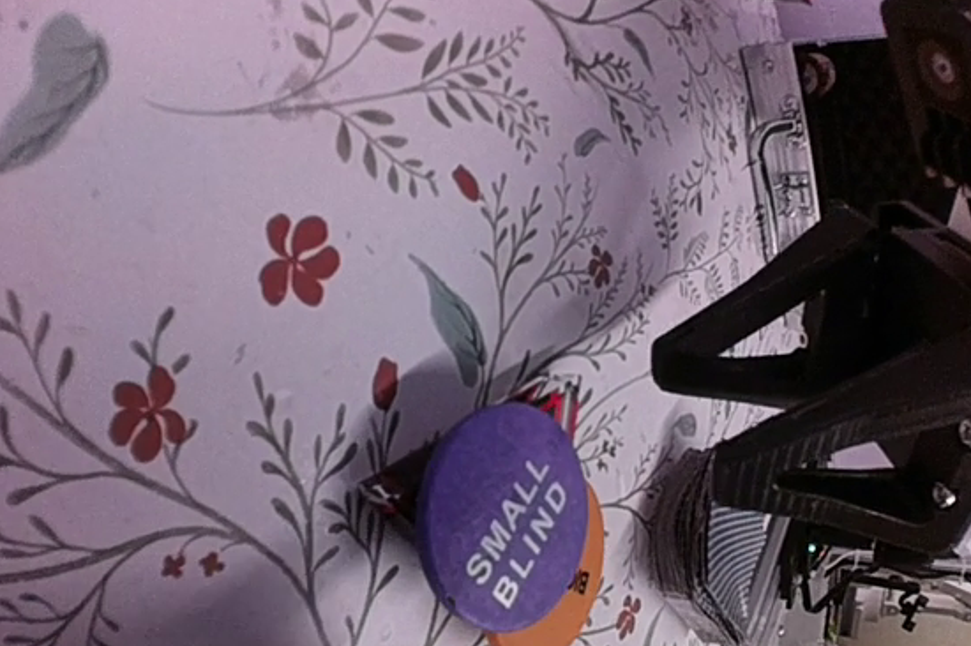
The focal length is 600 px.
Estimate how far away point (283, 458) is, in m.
0.09
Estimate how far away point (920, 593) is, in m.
0.92
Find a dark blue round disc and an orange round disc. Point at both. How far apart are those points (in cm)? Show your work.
Dark blue round disc: at (504, 498), depth ≈ 11.5 cm
Orange round disc: at (539, 645), depth ≈ 13.3 cm
Gap in the image plane ≈ 3.8 cm
Depth gap = 13.3 - 11.5 = 1.8 cm
Total distance = √(gap in the image plane² + depth gap²) = √(3.8² + 1.8²) = 4.2 cm
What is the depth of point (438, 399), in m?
0.12
